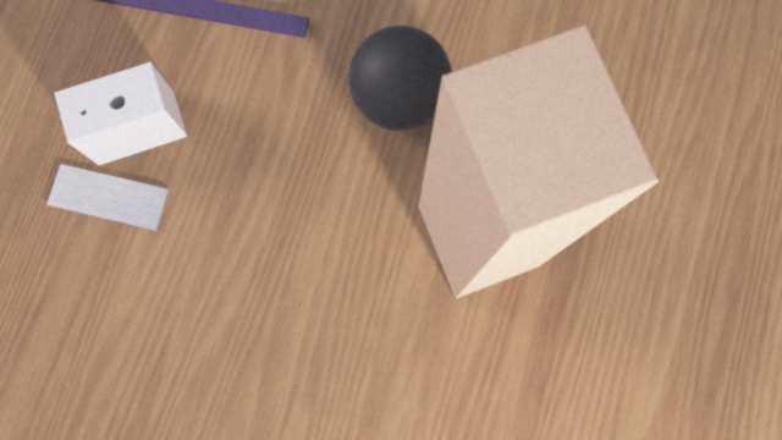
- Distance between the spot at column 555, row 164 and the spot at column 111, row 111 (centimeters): 29.8 cm
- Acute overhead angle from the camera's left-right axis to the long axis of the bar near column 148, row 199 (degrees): 13 deg
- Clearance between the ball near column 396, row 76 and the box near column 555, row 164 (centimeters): 4.2 cm
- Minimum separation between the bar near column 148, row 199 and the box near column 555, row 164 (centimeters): 16.6 cm
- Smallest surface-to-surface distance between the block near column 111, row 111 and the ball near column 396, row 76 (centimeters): 11.3 cm
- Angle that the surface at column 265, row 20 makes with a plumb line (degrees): 90 deg
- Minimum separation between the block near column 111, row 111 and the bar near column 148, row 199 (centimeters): 0.6 cm
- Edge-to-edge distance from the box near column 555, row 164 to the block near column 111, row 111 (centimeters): 16.3 cm
